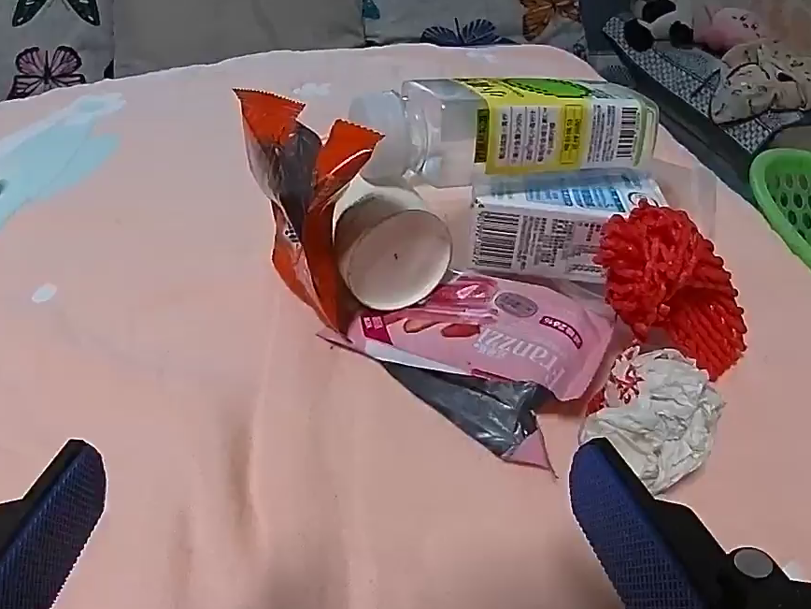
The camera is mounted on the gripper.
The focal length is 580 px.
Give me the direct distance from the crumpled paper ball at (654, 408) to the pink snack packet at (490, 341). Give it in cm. 7.5 centimetres
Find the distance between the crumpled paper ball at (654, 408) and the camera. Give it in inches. 7.4 inches
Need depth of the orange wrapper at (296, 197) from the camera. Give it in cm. 23.0 centimetres
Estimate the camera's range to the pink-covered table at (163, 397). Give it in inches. 10.2 inches
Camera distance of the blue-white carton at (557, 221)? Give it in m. 0.261 metres
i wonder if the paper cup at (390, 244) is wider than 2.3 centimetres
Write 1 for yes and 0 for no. 1
